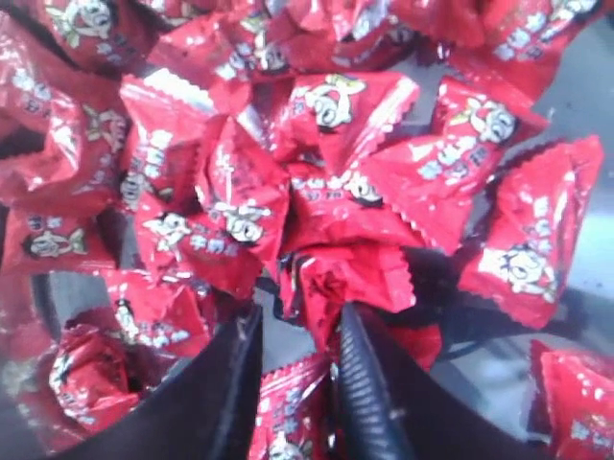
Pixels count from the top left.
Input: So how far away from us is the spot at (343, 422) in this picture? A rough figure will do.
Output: 4 inches.
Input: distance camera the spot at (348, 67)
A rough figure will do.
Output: 4 inches.
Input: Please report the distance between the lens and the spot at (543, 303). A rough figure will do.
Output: 4 inches.
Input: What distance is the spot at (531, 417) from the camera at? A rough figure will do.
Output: 5 inches.
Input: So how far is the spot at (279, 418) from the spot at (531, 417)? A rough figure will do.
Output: 3 inches.
